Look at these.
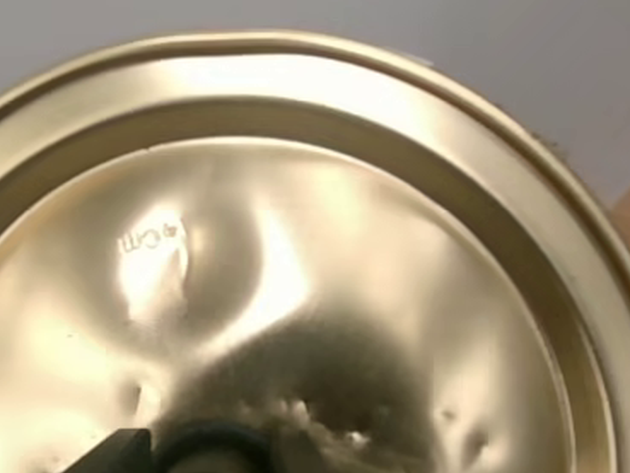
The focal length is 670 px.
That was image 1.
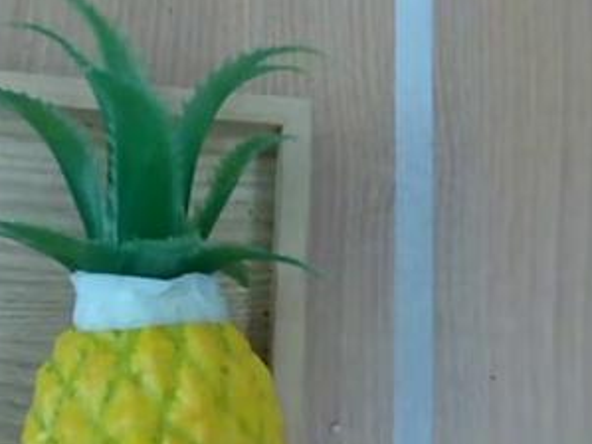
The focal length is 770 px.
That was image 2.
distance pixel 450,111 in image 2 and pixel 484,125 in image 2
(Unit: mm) 12
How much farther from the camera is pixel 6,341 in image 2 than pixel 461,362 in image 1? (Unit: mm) 64
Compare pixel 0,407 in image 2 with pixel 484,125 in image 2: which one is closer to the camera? pixel 0,407 in image 2
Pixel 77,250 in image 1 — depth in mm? 143
